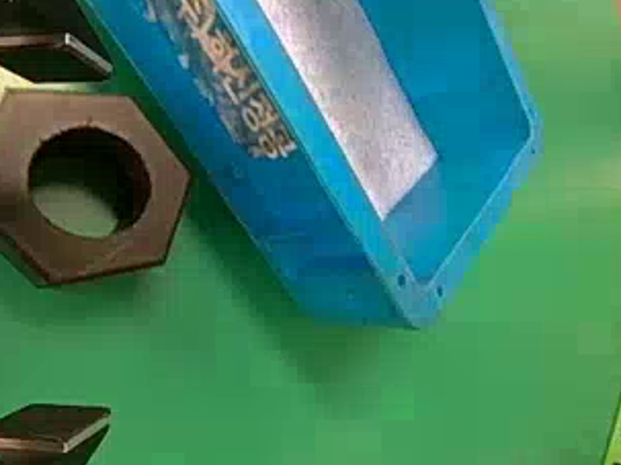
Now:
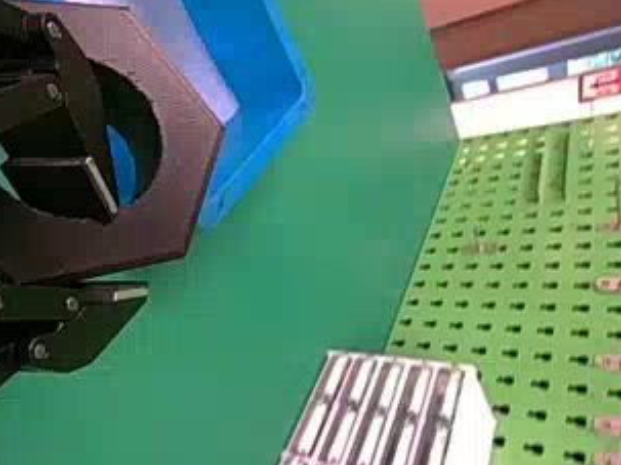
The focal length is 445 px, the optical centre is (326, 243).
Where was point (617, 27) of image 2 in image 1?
out of view
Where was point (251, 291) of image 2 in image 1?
[443, 393]
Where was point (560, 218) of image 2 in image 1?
out of view
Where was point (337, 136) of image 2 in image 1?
[541, 190]
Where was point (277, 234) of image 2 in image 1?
[474, 316]
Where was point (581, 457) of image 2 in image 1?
out of view
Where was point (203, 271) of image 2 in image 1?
[389, 366]
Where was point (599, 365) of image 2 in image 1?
out of view
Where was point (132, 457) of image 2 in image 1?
out of view
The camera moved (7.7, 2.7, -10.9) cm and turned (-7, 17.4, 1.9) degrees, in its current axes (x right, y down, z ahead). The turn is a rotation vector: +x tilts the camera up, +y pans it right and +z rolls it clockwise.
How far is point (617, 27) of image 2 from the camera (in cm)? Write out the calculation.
Match in image 1: out of view, so can't triangulate
Estimated depth ≈ 230.3 cm
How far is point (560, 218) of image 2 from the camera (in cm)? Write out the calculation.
Match in image 1: out of view, so can't triangulate
Estimated depth ≈ 90.3 cm
